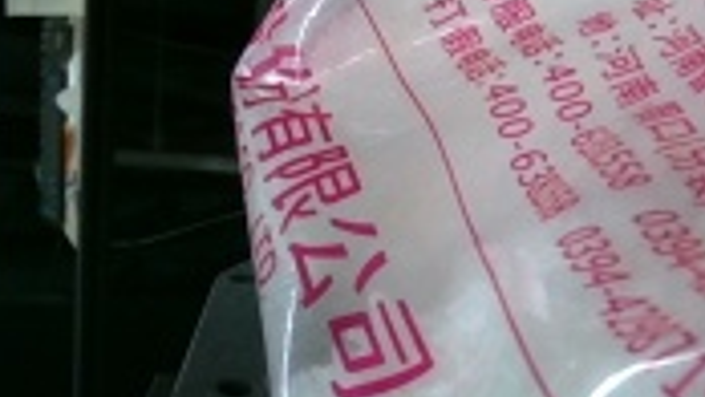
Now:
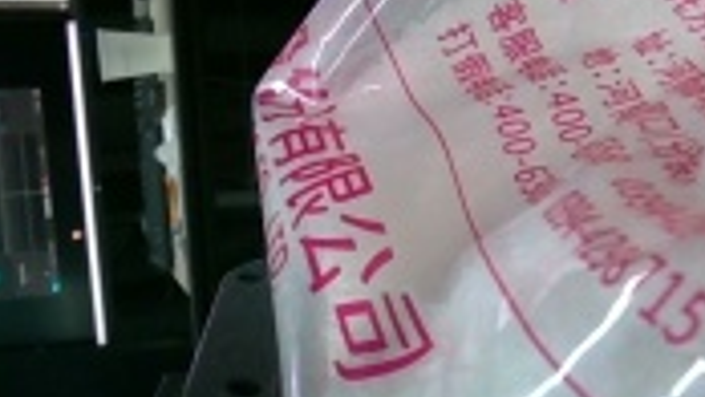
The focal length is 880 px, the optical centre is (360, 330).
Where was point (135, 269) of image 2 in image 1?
[23, 218]
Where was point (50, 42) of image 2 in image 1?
out of view
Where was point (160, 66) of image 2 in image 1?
[70, 8]
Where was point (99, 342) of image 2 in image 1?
out of view
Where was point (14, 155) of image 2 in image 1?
out of view
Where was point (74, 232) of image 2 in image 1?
out of view
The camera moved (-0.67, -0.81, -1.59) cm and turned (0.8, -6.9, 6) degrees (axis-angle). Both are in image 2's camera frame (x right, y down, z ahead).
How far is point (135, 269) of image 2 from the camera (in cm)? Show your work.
Match in image 1: (23, 218)
Lens distortion: small
Corrected for the turn = (23, 218) rotated by (-0.8, 6.9, -6) degrees = (131, 263)
Disparity in y = 263 - 269 = -6 px, too small to triangulate
Depth ≈ 173.8 cm
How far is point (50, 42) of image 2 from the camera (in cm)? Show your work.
Match in image 1: out of view, so can't triangulate
Depth ≈ 162.6 cm
